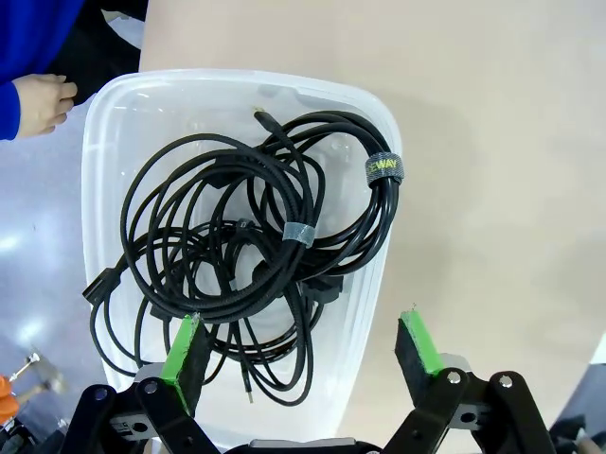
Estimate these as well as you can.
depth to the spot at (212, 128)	29 cm.
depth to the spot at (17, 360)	186 cm.
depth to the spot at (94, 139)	20 cm.
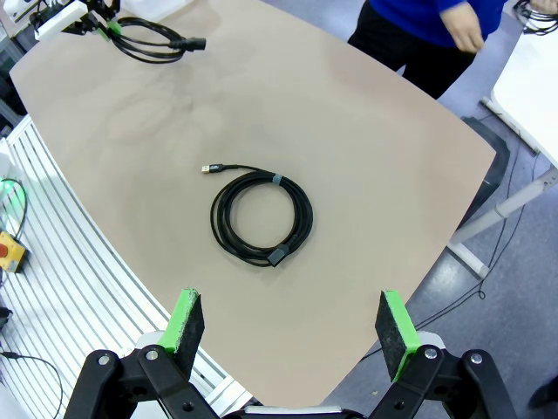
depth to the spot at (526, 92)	57 cm.
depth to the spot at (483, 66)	170 cm.
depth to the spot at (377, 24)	69 cm.
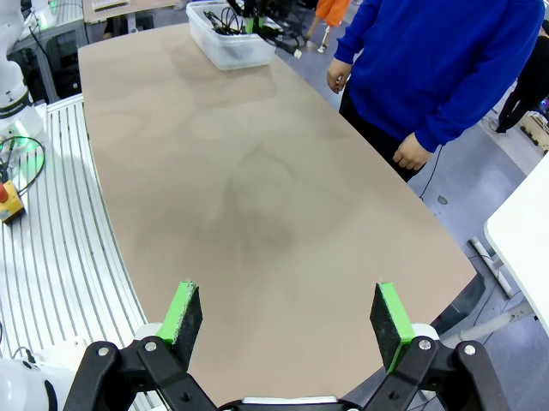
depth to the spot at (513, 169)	244 cm.
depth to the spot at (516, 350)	136 cm.
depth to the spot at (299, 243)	54 cm.
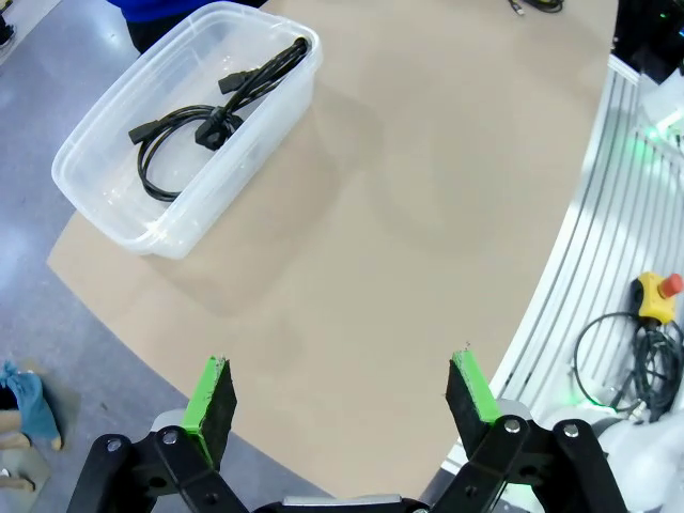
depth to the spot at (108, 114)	41 cm.
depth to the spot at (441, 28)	56 cm.
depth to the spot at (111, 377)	128 cm.
